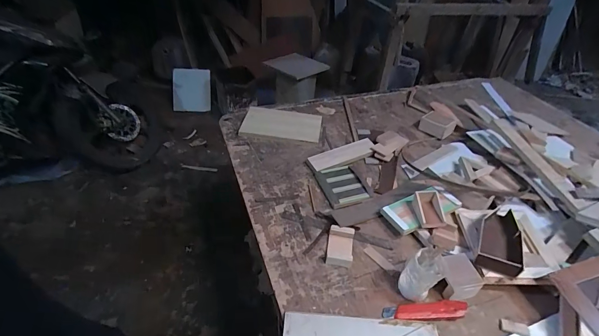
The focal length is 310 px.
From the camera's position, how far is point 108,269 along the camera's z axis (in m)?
1.334

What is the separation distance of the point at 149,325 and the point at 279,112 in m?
0.963

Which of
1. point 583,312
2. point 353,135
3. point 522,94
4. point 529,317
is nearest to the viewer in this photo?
point 583,312

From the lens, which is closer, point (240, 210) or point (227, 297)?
point (227, 297)

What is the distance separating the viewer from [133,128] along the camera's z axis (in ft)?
5.679

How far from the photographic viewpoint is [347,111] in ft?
3.487

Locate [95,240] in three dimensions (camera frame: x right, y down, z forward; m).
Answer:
(-0.957, 0.342, 1.465)

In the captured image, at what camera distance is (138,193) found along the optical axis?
165.8 centimetres

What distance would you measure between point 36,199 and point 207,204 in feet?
2.643

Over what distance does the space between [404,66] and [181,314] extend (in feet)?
6.624

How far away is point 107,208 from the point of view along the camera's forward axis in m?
1.594

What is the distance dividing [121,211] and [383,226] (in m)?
1.406

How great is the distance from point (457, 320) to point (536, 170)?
451mm

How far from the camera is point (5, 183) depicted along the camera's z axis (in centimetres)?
151.2

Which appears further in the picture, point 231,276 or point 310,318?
point 231,276

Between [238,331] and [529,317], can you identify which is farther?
[238,331]

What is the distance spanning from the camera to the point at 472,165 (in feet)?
2.677

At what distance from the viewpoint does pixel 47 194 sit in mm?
1553

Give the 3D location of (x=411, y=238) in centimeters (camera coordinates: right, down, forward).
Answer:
(24.6, 15.6, 68.6)

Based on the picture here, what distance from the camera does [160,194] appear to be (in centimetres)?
166.2

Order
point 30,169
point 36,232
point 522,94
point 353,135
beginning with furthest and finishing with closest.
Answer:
point 30,169 > point 36,232 > point 522,94 > point 353,135

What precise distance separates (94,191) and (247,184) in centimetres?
128.5

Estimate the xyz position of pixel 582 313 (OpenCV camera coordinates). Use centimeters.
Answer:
(46.8, 24.1, 51.7)
